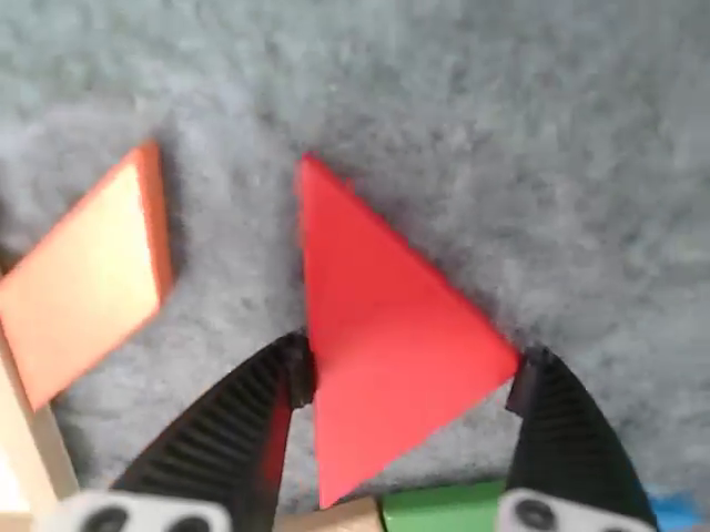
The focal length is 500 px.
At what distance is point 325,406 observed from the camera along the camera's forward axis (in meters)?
0.121

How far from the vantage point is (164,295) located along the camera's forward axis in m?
0.109

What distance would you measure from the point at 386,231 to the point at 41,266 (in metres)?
0.071

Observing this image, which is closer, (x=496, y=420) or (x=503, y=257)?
(x=503, y=257)

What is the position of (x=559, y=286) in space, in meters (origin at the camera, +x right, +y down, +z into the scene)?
(0.043, 0.004, 0.111)

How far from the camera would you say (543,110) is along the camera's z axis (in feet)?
0.304

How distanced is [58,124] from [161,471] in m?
0.068

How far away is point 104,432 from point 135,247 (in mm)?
68

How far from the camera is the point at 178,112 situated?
9.5 centimetres

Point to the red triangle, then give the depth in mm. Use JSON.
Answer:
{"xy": [377, 333], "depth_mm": 110}

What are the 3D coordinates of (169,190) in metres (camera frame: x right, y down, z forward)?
(-0.040, -0.016, 0.103)

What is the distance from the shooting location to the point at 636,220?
10.3 cm

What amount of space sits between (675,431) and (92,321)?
5.71 inches

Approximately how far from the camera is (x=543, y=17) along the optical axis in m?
0.085

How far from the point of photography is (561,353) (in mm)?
121

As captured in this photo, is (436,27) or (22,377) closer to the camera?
(436,27)

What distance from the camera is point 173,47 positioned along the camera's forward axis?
3.51 inches
